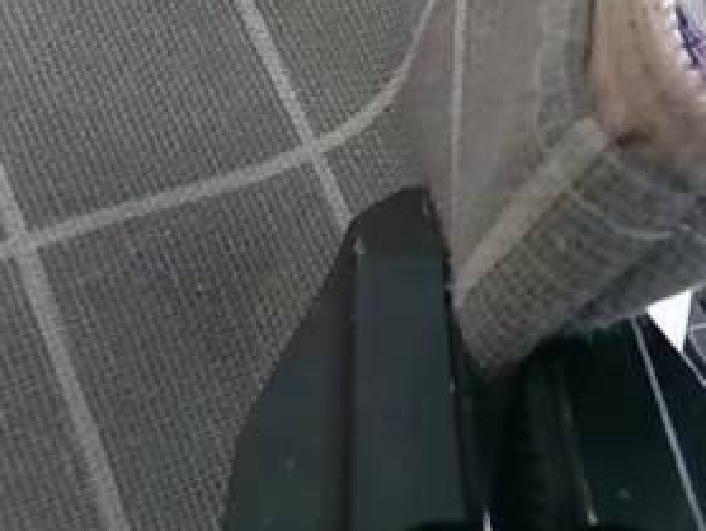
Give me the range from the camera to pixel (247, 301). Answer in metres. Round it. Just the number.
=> 0.11
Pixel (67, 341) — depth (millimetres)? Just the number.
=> 105
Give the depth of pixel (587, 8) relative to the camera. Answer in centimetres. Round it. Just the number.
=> 6
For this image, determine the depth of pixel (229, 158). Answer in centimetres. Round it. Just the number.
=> 11
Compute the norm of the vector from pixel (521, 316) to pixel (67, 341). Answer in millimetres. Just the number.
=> 56
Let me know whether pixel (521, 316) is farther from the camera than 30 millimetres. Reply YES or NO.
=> YES
